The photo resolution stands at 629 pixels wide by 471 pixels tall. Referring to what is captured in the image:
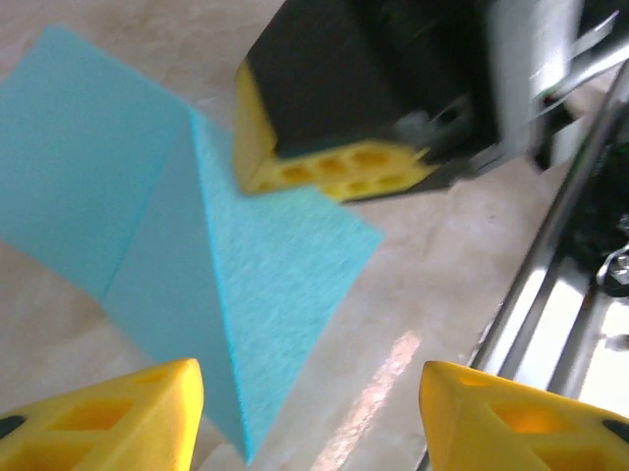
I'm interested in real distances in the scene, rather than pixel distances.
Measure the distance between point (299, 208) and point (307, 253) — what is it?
0.015 m

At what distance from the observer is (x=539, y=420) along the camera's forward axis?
71 mm

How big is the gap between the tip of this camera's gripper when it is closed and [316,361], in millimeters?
102

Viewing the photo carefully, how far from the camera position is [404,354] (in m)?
0.206

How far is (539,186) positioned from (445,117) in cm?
23.2

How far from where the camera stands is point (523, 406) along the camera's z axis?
0.071 metres

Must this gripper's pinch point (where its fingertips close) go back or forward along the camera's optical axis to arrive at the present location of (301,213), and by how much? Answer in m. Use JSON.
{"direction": "forward", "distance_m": 0.034}

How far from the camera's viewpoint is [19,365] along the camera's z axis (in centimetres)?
15.9

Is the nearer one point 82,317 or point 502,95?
point 502,95

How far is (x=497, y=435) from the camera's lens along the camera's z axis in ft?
0.198

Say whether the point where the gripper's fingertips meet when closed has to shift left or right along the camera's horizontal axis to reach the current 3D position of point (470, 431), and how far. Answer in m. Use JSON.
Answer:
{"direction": "right", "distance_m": 0.028}

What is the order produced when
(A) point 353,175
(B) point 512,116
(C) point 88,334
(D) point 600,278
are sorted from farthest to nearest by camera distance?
(D) point 600,278 > (C) point 88,334 > (A) point 353,175 > (B) point 512,116

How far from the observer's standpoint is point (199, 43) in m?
0.246

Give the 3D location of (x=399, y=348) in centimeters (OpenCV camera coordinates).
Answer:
(4.9, 5.9, 20.6)

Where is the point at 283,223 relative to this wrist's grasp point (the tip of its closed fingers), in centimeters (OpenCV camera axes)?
(-0.9, -3.9, 3.6)

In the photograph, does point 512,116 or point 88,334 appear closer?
point 512,116

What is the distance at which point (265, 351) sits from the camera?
127 mm

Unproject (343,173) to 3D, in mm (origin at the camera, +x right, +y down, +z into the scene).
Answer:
(10, -19, 115)

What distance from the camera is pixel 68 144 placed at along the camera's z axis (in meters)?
0.188

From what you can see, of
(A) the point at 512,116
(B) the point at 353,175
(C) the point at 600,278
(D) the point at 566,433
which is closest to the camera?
(D) the point at 566,433

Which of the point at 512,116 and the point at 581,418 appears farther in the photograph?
the point at 512,116

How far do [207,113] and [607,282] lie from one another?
0.279 m

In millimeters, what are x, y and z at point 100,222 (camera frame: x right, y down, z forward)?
(-98, -8, 181)

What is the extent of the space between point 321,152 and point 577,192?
27.4cm

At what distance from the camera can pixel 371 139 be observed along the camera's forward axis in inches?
3.69

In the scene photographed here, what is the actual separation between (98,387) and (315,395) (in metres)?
0.128

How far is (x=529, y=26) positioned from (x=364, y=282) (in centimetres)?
16.2
